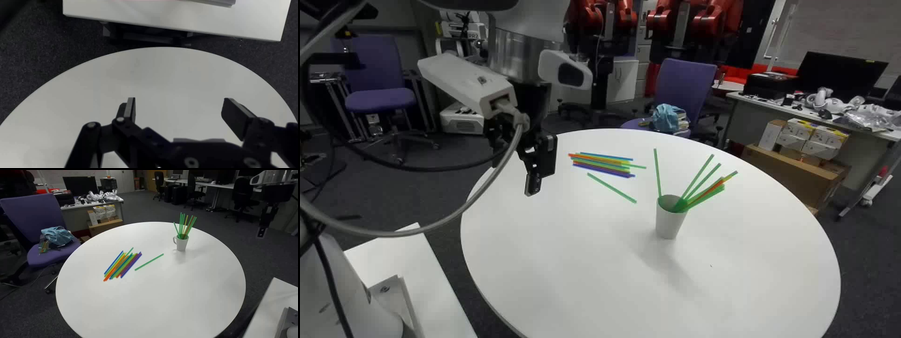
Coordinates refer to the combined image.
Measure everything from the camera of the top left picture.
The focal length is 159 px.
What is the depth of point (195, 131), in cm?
51.7
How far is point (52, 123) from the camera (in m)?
0.459
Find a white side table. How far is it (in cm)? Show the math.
Pixel: (163, 18)
Edge pixels: (101, 20), (285, 20)
Size in pixels = 285 − 101 = 184 px
True size ≈ 52.2 cm
Depth = focal length × true size / size in pixels = 159 × 52.2 / 184 = 45.1 cm
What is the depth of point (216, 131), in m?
0.527
